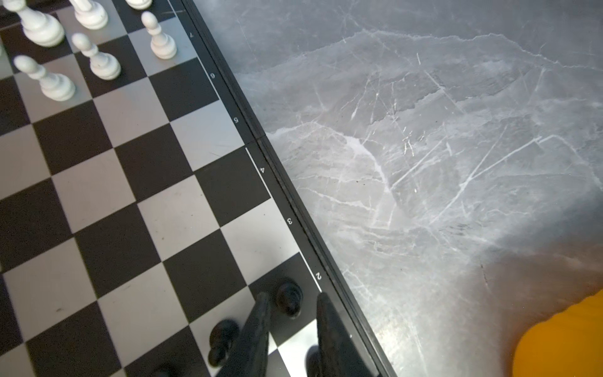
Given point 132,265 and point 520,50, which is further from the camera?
point 520,50

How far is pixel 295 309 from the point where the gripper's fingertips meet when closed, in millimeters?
28

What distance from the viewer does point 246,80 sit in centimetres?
17.4

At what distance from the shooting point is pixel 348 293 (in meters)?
0.128

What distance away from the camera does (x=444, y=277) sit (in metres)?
0.157

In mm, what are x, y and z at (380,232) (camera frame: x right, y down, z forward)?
(65, 33, 159)

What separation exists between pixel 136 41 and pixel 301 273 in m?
0.185

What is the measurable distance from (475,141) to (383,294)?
14.7 centimetres

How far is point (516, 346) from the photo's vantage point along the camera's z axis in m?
0.152

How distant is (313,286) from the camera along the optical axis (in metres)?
0.127

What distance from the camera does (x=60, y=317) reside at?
0.365 feet

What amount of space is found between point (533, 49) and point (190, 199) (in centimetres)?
34.5

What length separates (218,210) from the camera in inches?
5.14

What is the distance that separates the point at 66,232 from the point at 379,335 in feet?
0.663

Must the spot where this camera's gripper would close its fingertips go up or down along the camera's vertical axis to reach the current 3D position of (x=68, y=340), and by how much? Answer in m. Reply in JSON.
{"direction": "down", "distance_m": 0.025}

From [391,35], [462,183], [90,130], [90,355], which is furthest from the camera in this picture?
[391,35]

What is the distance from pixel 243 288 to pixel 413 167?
0.502 ft

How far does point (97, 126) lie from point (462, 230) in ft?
0.879

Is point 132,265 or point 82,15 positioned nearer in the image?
point 132,265

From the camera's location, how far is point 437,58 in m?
0.199

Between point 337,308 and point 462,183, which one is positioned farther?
point 462,183

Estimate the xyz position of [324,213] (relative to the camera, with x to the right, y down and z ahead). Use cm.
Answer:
(2.3, 2.0, 15.8)

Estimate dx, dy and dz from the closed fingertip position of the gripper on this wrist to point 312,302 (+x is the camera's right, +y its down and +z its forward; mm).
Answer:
(12, 14, 31)

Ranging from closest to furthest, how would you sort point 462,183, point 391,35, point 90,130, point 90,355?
point 90,355 < point 90,130 < point 462,183 < point 391,35

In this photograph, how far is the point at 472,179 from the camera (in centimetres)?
17.6

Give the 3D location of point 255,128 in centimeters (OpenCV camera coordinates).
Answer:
(-2.6, -3.5, 14.3)

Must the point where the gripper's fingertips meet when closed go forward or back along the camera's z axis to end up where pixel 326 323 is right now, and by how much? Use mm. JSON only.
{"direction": "back", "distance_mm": 20}
